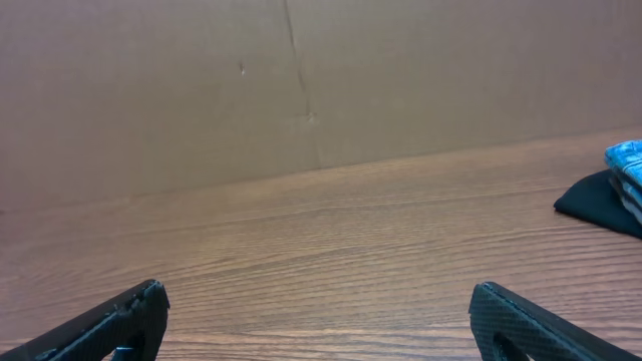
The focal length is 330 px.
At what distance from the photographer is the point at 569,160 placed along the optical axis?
1.595 feet

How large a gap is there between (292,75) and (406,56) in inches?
7.74

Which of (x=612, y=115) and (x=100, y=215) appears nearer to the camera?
(x=612, y=115)

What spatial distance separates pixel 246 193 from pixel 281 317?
1.088 ft

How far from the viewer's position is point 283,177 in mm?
654

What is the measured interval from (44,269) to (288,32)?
1.814 ft

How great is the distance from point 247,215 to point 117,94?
356 mm

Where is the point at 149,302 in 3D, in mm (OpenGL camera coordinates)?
(-45, -33, -86)

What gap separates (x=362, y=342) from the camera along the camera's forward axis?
0.29 metres

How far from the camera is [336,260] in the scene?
0.40 meters

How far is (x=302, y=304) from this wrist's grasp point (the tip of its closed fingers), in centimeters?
26.7

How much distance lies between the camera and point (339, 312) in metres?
0.32

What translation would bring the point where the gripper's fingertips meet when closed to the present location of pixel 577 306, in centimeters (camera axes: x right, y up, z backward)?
(22.1, -7.3, -18.0)

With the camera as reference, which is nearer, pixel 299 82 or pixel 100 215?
pixel 299 82

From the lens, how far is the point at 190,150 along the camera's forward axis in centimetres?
66.2

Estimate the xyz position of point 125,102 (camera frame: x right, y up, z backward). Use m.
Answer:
(-0.373, 0.149, -0.627)

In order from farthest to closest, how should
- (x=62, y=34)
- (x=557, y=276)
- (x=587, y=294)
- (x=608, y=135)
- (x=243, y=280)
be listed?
(x=62, y=34)
(x=608, y=135)
(x=243, y=280)
(x=557, y=276)
(x=587, y=294)

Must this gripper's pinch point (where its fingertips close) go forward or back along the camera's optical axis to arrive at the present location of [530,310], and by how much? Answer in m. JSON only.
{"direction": "back", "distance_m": 0.023}

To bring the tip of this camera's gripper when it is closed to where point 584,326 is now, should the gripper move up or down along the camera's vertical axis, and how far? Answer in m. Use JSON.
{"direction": "down", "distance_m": 0.083}

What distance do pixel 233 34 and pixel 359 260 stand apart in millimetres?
426

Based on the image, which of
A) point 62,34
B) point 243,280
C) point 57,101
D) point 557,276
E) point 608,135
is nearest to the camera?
point 557,276

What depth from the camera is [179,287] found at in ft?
1.34

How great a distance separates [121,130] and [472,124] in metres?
0.68

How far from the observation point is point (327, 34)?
53.6 centimetres

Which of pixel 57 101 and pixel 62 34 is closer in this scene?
pixel 62 34

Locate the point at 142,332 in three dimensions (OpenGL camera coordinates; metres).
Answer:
(-0.045, -0.040, -0.083)

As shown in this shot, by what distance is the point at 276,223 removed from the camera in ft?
1.65
